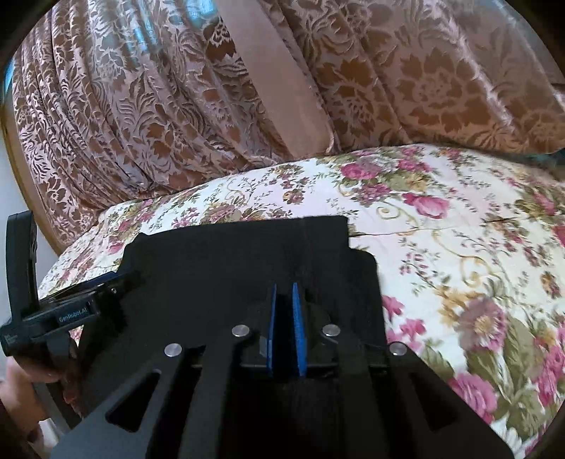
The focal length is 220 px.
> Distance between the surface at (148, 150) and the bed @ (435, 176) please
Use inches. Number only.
25
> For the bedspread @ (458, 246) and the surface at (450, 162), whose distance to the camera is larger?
surface at (450, 162)
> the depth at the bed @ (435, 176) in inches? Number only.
11
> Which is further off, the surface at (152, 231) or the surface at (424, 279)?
surface at (152, 231)
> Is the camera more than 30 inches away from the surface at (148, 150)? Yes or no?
no
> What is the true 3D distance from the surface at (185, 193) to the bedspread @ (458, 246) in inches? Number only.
22
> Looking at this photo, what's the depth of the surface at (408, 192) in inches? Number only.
10
